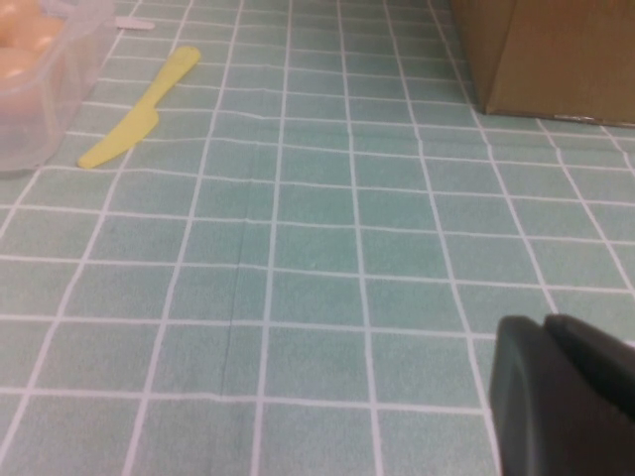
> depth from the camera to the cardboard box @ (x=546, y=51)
40.1 cm
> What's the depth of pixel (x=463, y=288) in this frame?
29.9 cm
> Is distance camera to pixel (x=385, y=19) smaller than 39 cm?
nope
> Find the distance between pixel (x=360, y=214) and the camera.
34.3 cm
